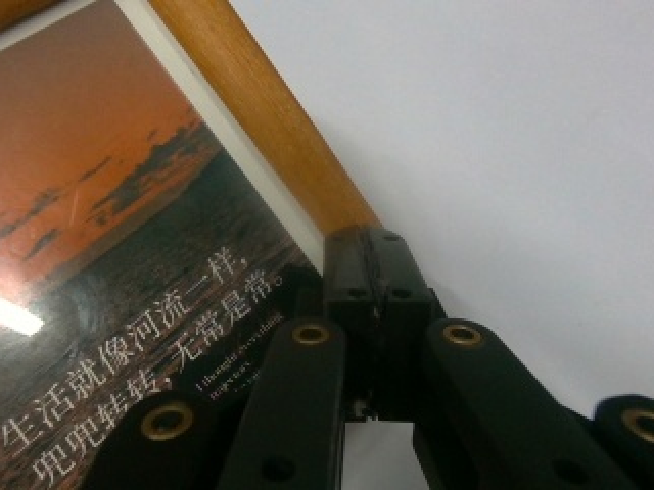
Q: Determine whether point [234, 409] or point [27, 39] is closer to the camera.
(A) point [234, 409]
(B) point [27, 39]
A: A
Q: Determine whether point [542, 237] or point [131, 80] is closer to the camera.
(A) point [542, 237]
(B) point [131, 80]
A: B
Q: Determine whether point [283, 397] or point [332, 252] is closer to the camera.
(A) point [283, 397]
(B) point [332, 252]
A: A
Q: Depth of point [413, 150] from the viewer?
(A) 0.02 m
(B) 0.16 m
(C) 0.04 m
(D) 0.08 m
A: B
